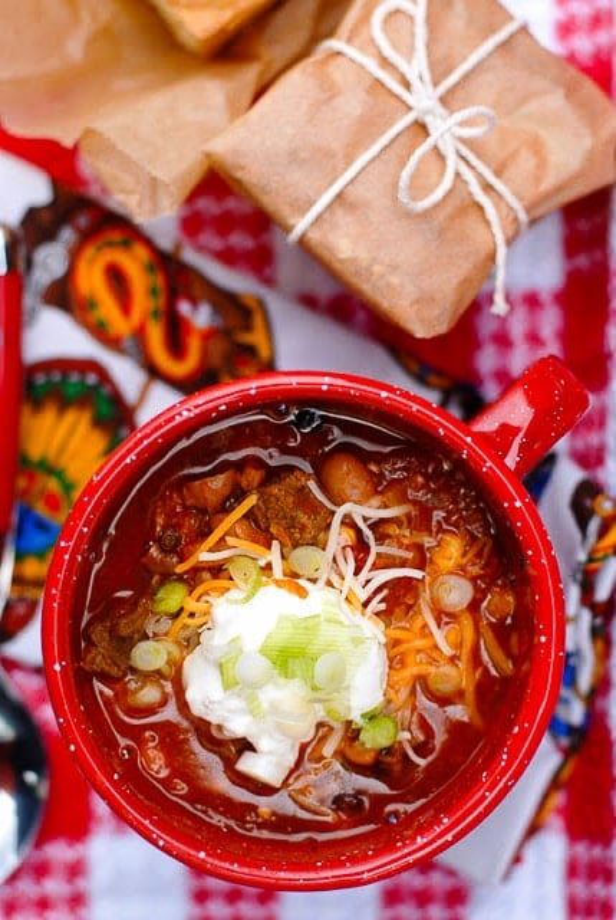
1. how long is the thing, the shredded cheese at pixel (x=218, y=532)
2 cm
2. How wide must the gripper open to fit around the pinto bean at pixel (x=346, y=479)?
1 cm
3. Verify: width of the red enamel mug > 5 cm? True or false?
true
4. Please work out how wide the dollop of sour cream is.
4 cm
